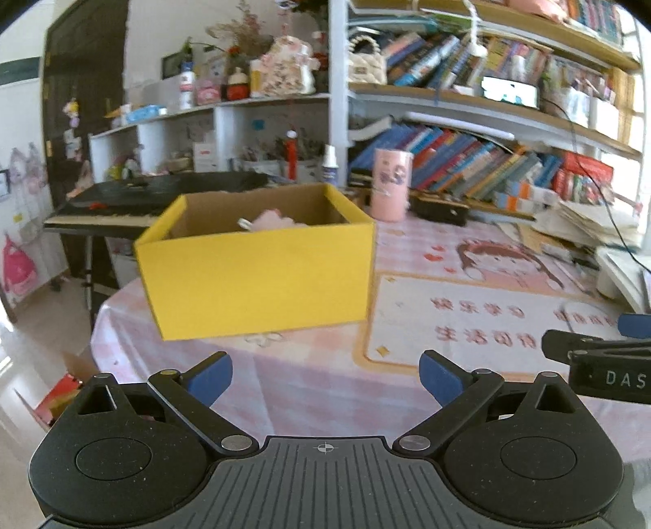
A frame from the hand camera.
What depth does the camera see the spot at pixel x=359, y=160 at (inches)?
Maybe 31.8 inches.
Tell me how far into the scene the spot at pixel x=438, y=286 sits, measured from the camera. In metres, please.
0.421 metres or so.
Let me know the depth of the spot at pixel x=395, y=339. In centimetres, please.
31.8 centimetres or so.
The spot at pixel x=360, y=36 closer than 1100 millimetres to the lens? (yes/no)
Yes.
